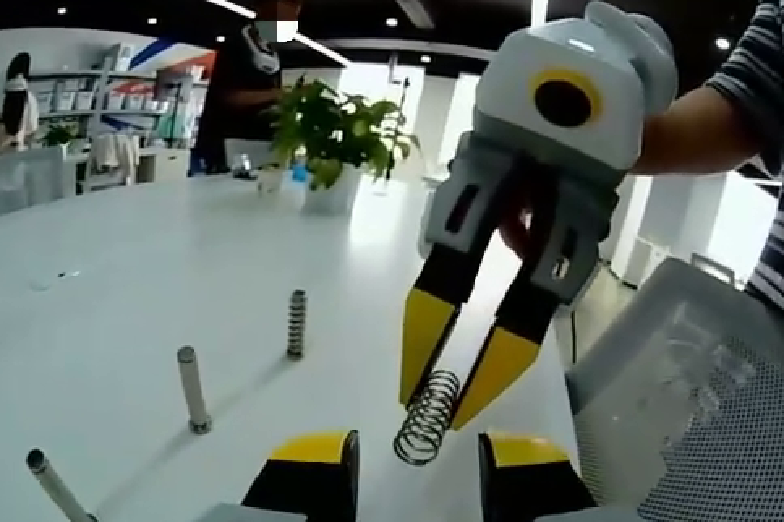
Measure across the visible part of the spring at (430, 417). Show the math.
Real span ~ 1.9 cm
Edge pixels: (406, 408), (449, 425)
Span in the image = sqrt((449 - 406)**2 + (425 - 408)**2) = 46 px
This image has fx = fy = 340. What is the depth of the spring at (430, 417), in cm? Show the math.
Distance from the camera = focal length * real span / span in the image = 340 * 1.9 / 46 = 14.0 cm
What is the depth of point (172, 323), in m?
0.272
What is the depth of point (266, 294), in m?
0.373
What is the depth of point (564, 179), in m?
0.148
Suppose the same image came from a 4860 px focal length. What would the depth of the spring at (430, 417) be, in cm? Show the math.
Distance from the camera = focal length * real span / span in the image = 4860 * 1.9 / 46 = 200.7 cm
